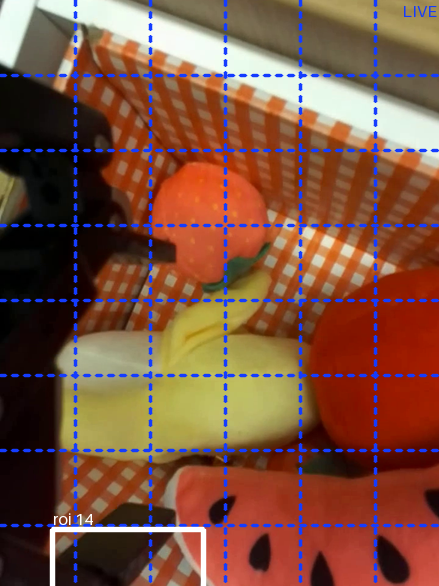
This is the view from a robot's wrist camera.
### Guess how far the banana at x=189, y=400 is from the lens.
about 7.1 in

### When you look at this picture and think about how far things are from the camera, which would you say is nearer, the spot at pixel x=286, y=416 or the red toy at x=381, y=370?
the red toy at x=381, y=370

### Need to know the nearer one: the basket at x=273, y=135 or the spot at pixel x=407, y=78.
the spot at pixel x=407, y=78

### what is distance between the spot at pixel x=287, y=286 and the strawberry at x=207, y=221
about 2.6 in

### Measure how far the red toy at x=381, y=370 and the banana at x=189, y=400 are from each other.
about 3.0 in

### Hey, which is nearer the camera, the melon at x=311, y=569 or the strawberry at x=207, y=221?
the melon

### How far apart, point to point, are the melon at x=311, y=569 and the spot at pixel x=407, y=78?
about 5.5 in

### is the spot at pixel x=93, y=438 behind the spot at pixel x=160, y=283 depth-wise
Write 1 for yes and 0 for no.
0

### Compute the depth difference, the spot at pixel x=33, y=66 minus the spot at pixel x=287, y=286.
about -2.6 in

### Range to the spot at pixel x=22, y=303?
about 3.2 in

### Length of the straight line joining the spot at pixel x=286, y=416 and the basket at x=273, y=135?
about 4.4 in

